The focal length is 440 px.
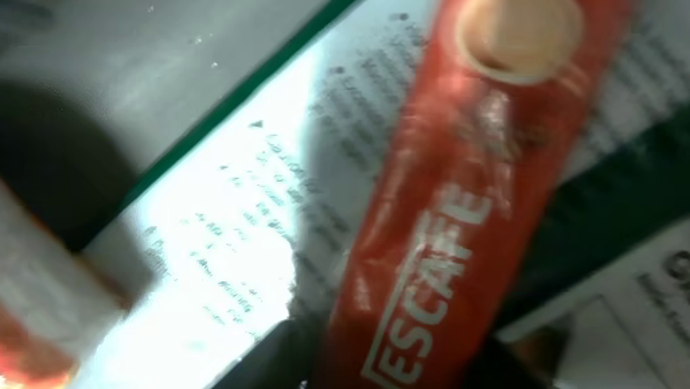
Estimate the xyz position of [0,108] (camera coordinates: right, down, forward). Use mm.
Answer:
(-67, -17, 89)

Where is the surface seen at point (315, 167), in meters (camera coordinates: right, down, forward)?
(-0.006, -0.005, 0.087)

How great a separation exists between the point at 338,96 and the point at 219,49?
0.081ft

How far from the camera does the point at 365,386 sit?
7.6 cm

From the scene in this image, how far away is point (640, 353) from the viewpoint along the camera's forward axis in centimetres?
8.6

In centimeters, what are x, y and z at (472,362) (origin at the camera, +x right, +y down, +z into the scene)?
(2.3, 3.0, 7.6)

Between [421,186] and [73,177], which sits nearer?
[421,186]

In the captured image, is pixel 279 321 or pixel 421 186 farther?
pixel 279 321

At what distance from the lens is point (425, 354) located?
73mm

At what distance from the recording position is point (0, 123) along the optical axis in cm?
9.1

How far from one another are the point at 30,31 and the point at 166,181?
3.5cm

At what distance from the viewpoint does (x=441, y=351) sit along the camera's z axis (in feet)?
0.24

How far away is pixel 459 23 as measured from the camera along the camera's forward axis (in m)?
0.07

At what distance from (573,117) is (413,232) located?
0.103ft

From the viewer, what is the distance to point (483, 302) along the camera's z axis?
71mm

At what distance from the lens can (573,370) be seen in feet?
0.29

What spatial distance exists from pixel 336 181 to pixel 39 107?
61mm

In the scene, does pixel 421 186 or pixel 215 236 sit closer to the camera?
pixel 421 186

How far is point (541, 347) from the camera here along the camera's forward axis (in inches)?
3.42

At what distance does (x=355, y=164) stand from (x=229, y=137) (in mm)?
26
